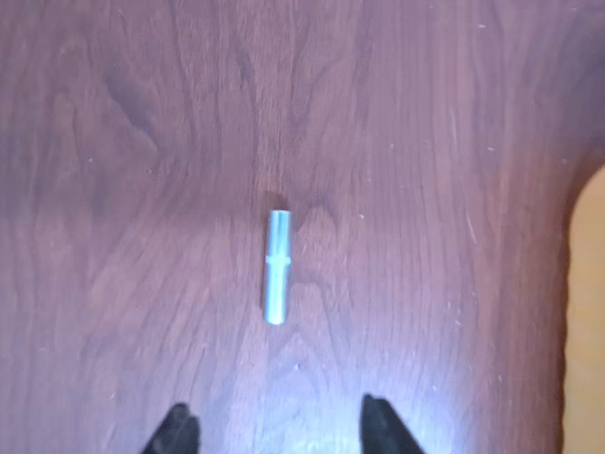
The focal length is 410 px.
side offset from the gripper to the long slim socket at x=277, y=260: Left: 0.4 cm.
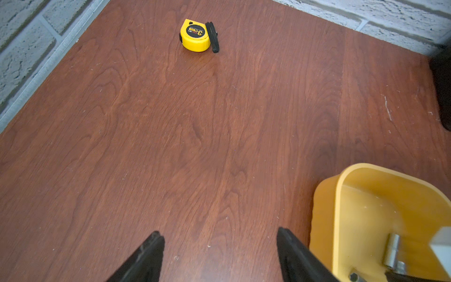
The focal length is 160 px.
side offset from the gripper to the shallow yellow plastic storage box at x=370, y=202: Right: 24.2 cm.
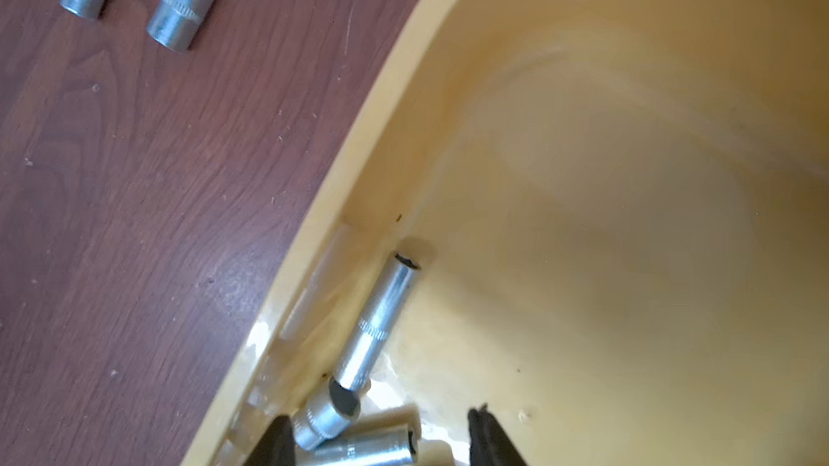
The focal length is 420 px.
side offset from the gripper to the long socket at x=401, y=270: Right: 0.3 cm.
